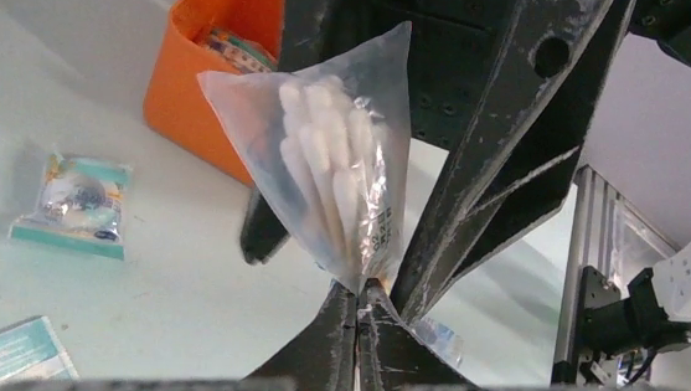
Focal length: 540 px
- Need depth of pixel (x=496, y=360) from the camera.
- 57.7 centimetres
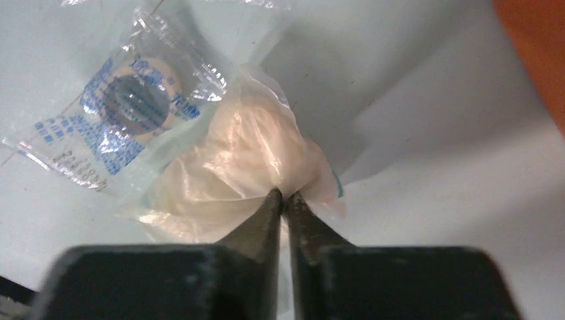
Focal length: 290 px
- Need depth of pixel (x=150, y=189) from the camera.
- 15.8 centimetres
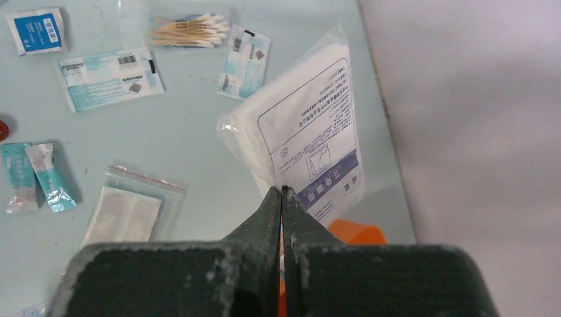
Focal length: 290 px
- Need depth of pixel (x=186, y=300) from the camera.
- 3.0 centimetres
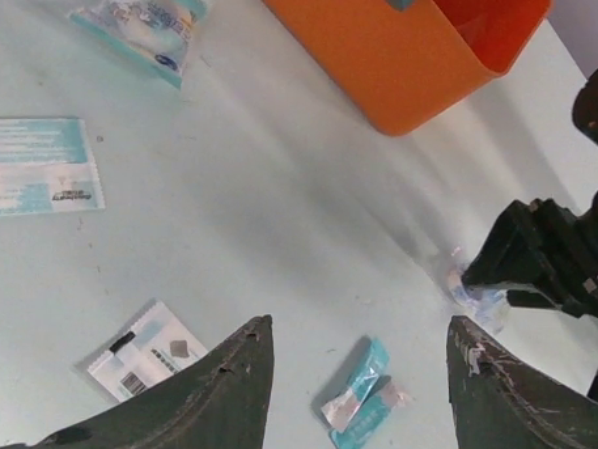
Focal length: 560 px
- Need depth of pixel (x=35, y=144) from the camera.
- 35.9 centimetres
